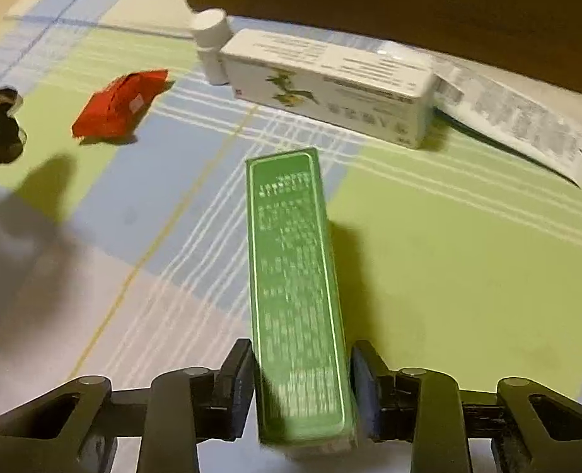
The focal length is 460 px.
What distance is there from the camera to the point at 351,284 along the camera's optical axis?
223mm

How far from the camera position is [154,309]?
0.767ft

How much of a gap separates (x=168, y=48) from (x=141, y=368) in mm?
248

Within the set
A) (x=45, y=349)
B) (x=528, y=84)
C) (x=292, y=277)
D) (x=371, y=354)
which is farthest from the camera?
(x=528, y=84)

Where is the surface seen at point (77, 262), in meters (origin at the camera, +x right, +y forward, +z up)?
(-0.125, 0.258, -0.015)

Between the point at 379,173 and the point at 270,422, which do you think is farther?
the point at 379,173

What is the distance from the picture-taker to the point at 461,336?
0.655 ft

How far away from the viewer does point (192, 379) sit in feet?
0.312

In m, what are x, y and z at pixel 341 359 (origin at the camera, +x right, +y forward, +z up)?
(0.014, 0.129, -0.034)

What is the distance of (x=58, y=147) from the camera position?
12.27 inches

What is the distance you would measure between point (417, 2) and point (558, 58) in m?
0.093

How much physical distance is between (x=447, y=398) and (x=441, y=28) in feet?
0.834

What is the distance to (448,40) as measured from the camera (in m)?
0.274

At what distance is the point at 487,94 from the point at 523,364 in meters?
0.155

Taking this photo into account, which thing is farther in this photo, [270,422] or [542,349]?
[542,349]

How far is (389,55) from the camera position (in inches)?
10.19

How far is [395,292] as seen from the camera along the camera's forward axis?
216mm

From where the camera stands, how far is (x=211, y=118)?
0.295 meters

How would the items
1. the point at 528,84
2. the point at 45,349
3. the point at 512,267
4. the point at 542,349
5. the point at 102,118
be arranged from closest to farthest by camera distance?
the point at 542,349
the point at 512,267
the point at 45,349
the point at 528,84
the point at 102,118

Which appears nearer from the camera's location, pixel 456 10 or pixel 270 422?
pixel 270 422

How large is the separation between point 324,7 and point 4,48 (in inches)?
14.12

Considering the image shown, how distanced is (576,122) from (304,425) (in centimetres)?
24.2

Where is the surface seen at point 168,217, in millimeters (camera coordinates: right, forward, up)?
(-70, 262, 11)
